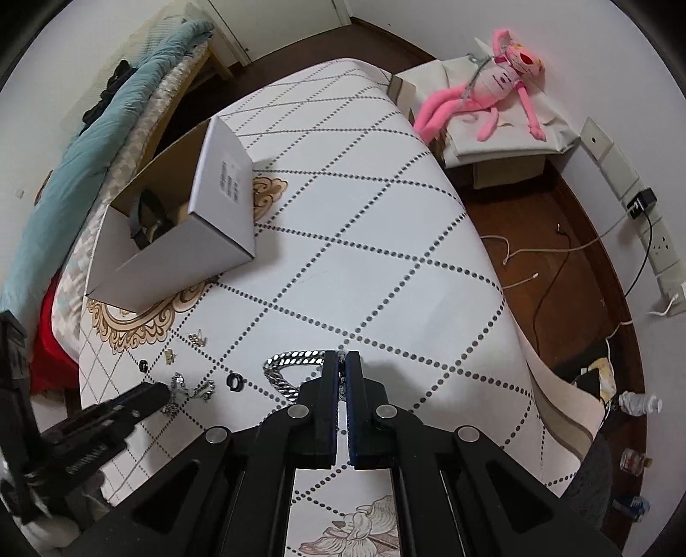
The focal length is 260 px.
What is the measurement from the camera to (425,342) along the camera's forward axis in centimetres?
14.1

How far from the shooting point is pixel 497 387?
0.120m

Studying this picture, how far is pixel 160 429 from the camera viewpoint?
0.177 m

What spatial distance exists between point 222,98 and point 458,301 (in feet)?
6.184

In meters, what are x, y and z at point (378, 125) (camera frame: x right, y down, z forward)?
(0.033, -0.146, 0.199)

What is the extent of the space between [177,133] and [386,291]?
191.4 cm

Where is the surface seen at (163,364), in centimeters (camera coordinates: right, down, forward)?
(-16.2, 6.7, 19.5)

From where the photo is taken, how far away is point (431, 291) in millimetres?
148

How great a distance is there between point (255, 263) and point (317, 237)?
2.06 inches

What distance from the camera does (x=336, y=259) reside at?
172 millimetres

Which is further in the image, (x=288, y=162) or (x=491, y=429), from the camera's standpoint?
(x=288, y=162)

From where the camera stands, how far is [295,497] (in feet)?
0.436

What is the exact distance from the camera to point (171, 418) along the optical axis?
177 millimetres

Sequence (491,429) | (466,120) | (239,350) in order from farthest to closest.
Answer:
(466,120) > (239,350) > (491,429)

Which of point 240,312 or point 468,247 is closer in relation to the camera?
point 468,247

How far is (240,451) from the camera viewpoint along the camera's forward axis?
60mm

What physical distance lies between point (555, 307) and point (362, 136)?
1.897 feet
